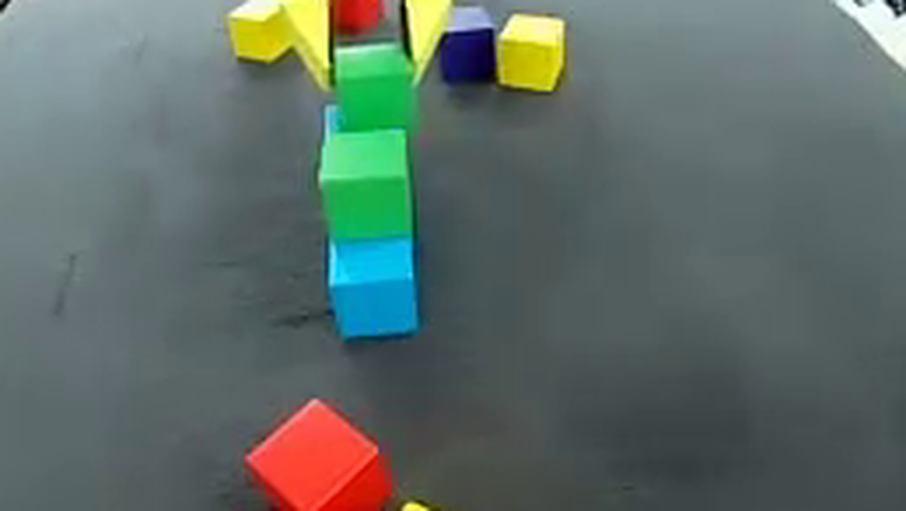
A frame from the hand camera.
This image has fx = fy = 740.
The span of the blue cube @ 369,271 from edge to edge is 3.1 cm.
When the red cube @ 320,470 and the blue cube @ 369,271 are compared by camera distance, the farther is the blue cube.
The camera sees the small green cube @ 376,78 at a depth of 27.4 cm.
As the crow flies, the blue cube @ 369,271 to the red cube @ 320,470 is 8.0 cm.
